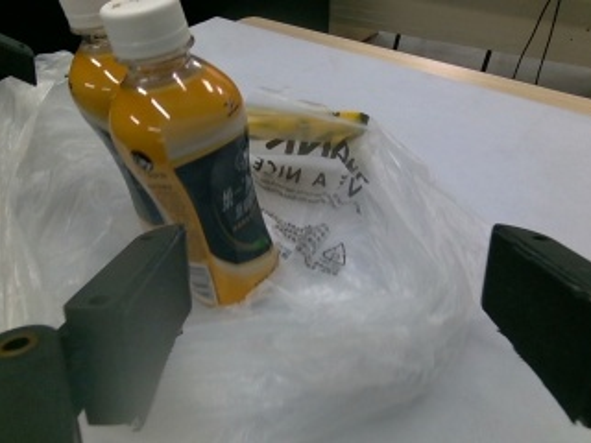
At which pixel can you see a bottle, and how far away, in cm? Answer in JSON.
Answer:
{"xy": [187, 167], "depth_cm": 17.1}

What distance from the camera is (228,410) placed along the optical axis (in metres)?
0.192

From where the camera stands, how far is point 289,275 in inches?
9.64

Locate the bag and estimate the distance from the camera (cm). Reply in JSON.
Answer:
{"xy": [353, 305], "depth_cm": 22.3}

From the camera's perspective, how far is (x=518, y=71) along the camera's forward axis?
1404 mm

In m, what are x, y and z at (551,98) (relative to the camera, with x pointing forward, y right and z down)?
(0.395, 0.256, -0.123)

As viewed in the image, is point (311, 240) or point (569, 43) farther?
point (569, 43)

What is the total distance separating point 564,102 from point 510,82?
63mm

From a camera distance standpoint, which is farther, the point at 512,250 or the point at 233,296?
the point at 233,296

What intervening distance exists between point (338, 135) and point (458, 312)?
0.472ft

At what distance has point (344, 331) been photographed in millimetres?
210

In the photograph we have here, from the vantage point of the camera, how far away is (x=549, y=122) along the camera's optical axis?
0.342 m

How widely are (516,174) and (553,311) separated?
26.2 centimetres

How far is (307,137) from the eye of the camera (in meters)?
0.288

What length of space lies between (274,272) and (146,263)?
168mm

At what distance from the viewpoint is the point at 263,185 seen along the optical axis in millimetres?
292

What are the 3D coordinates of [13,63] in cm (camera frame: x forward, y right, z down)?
(27.2, -19.1, -10.7)

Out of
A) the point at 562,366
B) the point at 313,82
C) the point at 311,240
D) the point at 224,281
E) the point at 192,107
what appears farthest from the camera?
the point at 313,82

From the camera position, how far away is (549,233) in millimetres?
258
